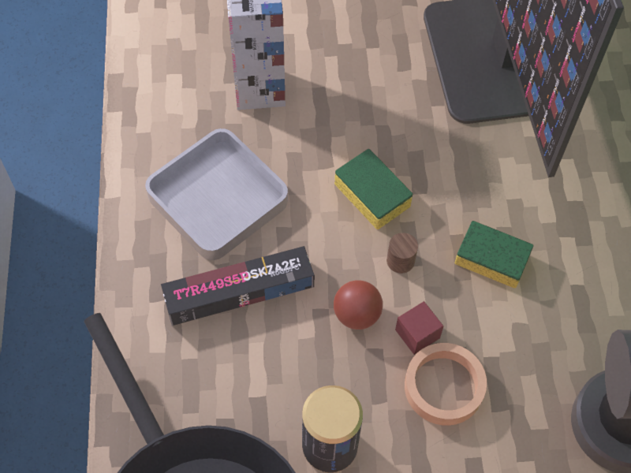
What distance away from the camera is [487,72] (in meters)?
1.465

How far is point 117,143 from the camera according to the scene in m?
1.412

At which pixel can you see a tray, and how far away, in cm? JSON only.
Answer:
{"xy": [217, 193], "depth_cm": 137.2}

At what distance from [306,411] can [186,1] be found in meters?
0.719

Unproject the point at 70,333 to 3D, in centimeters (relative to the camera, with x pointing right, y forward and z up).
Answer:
(-48.7, 202.5, -19.2)

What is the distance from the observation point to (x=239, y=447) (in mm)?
1182

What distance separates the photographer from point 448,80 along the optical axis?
145.8 centimetres

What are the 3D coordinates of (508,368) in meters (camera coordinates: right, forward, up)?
(0.239, 1.260, -0.164)

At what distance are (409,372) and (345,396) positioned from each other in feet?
0.471

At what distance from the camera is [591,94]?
1.462m

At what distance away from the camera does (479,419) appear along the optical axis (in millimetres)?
1228

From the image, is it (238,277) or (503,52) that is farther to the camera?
(503,52)

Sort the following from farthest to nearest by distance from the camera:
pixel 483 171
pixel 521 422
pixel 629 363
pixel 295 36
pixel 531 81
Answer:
pixel 295 36, pixel 483 171, pixel 531 81, pixel 521 422, pixel 629 363

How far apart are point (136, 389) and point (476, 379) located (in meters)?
0.408

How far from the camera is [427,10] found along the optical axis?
1520mm

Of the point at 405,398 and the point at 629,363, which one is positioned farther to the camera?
the point at 405,398

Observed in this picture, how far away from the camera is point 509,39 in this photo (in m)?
1.378

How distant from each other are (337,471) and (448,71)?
60.6 centimetres
